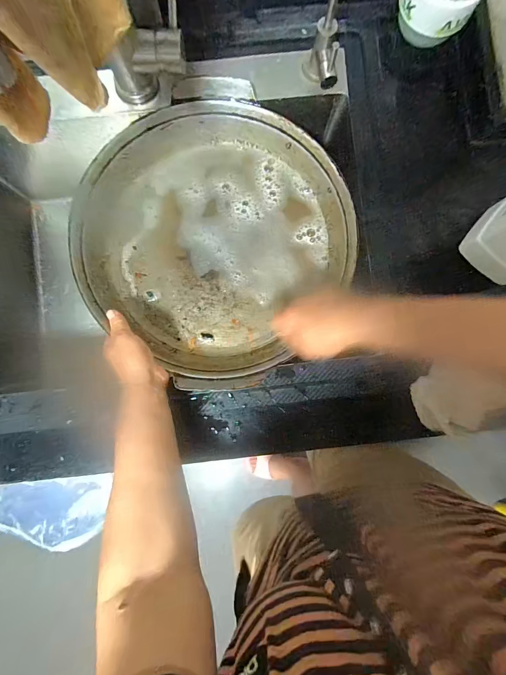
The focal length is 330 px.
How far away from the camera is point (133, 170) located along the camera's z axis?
0.45 meters

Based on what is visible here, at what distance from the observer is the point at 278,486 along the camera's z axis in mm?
1057

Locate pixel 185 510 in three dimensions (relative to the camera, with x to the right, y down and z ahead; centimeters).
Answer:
(-6.5, 16.6, 31.8)

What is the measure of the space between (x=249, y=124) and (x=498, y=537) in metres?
0.51

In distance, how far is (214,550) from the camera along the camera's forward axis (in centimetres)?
103.2

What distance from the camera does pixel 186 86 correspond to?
409 millimetres

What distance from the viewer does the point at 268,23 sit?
18.04 inches

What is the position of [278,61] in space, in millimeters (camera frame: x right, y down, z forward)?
(33, -358, 429)

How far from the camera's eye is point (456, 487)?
1.606 feet

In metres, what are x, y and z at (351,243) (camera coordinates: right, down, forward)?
(0.128, -0.122, 0.426)

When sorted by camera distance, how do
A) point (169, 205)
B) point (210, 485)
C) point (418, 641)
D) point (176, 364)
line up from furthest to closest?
point (210, 485), point (169, 205), point (176, 364), point (418, 641)

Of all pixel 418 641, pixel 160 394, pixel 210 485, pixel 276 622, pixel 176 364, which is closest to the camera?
pixel 418 641

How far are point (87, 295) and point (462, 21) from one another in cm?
55.4

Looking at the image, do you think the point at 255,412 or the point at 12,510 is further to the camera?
the point at 12,510

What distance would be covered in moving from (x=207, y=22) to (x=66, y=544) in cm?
76.7

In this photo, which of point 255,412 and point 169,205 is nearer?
point 255,412

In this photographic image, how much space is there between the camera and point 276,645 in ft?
0.68

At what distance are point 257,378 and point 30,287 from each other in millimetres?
471

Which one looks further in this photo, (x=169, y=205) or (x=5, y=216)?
(x=5, y=216)

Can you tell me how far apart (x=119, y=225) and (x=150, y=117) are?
0.14 m

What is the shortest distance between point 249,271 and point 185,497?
11.48 inches

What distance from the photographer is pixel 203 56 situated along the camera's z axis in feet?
1.57

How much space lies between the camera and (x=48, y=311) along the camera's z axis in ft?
1.91
